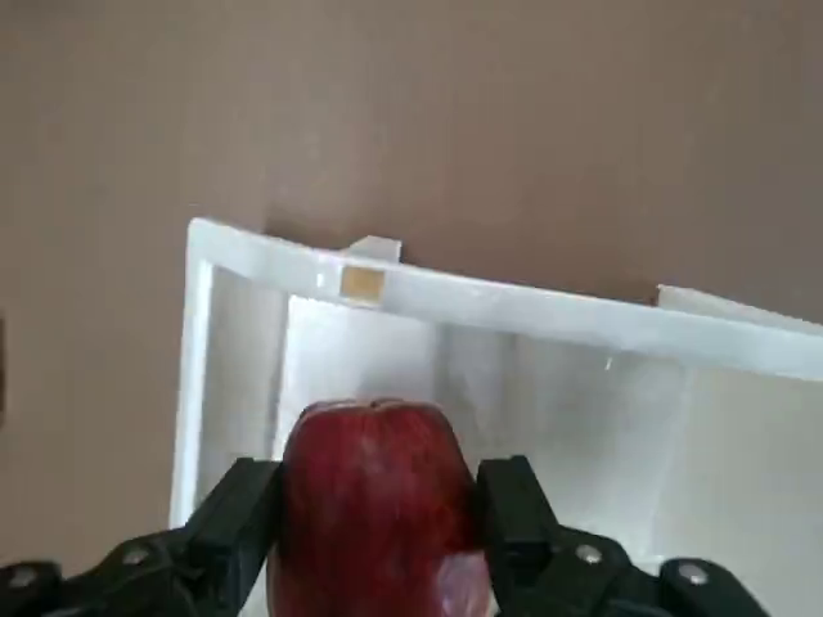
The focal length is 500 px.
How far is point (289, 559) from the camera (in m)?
0.125
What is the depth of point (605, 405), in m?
0.241
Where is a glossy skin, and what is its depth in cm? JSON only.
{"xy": [378, 543], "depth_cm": 11.8}
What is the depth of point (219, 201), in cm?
22.0
